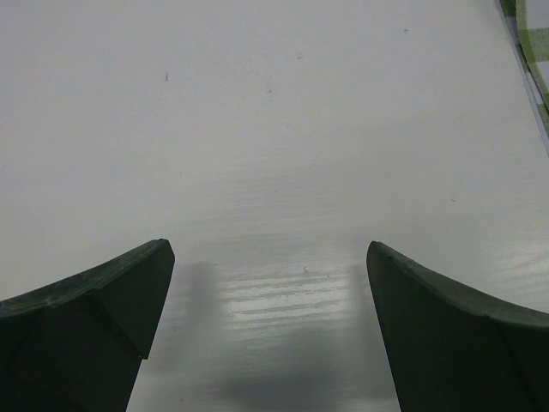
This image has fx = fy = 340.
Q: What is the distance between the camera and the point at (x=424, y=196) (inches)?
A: About 7.4 inches from the camera.
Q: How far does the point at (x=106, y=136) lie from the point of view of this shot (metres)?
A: About 0.212 metres.
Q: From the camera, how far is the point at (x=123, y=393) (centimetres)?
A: 10.8 centimetres from the camera.
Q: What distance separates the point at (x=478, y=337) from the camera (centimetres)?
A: The camera is 6.6 centimetres from the point at (x=478, y=337).
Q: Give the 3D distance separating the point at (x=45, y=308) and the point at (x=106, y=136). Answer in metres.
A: About 0.166 metres.
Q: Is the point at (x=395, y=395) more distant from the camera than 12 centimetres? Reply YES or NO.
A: YES
